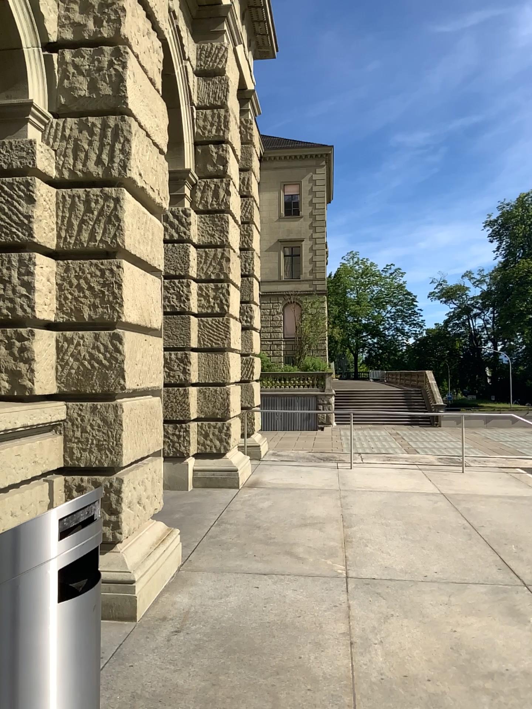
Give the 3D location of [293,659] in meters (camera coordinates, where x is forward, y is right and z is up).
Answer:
(3.34, 0.16, -1.77)

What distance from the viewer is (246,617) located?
12.6ft

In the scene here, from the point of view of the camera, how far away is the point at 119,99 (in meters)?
4.23

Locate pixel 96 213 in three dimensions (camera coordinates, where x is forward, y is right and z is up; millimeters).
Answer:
(4207, -1197, 953)

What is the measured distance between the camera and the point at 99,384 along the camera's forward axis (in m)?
4.17

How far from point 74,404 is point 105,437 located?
0.32 metres

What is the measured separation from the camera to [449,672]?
3.19m

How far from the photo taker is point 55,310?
412cm

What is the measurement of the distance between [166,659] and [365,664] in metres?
1.12

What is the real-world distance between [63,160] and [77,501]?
2.86 m

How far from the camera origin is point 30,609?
65.4 inches

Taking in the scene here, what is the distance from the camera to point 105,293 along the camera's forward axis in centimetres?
417

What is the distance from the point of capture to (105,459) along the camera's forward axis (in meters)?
4.11

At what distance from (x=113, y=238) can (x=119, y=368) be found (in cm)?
93

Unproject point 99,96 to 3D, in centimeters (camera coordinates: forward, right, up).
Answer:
(423, -119, 179)

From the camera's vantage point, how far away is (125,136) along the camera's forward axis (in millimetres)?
4215
